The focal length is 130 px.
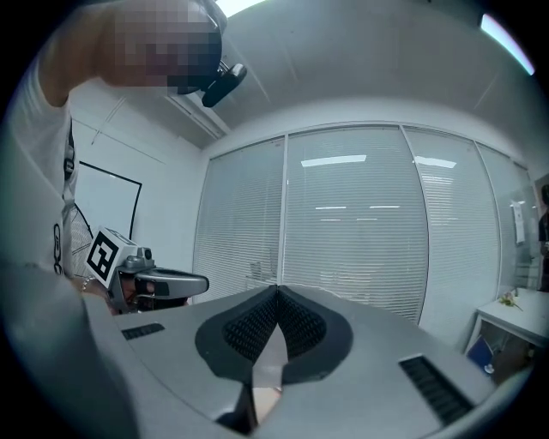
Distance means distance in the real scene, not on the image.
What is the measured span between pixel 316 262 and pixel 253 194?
0.839 metres

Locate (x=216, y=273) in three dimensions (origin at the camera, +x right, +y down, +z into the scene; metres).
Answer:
(-0.629, 0.572, 1.245)

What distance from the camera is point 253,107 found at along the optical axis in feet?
5.089

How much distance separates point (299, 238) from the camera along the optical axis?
3.288 feet

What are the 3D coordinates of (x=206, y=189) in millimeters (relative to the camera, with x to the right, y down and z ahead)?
(-914, -406, 1557)

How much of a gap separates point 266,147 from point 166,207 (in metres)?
1.386

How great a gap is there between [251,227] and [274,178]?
506 millimetres

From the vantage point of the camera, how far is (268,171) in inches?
48.36

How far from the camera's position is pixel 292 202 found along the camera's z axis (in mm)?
1079

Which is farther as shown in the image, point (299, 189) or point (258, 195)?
point (258, 195)

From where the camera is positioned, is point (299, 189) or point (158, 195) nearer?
point (299, 189)

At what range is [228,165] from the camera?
4.849 ft

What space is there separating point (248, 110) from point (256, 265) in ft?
6.954

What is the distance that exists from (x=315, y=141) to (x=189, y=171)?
1647 millimetres

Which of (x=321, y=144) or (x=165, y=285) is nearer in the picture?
(x=165, y=285)

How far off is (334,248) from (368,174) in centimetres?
65.1

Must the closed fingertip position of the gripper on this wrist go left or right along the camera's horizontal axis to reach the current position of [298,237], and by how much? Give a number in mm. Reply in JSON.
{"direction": "right", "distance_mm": 181}

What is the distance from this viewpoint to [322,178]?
3.330 feet

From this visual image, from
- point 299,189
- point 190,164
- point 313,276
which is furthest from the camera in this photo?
point 190,164

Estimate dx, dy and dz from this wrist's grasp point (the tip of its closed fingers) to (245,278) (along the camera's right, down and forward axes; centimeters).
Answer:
(-27.0, 48.0, 100.3)

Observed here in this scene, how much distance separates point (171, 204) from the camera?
1361mm

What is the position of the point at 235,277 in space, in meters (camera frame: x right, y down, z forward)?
(-0.388, 0.550, 1.152)

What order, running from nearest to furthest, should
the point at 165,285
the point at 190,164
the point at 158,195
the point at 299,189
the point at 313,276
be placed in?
the point at 165,285 < the point at 313,276 < the point at 299,189 < the point at 158,195 < the point at 190,164

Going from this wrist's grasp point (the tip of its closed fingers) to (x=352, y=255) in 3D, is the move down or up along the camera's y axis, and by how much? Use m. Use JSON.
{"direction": "down", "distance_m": 0.199}

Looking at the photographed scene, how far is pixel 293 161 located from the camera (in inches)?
45.17

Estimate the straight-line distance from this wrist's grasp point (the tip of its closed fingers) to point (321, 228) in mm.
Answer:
917

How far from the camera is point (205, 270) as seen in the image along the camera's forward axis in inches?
51.82
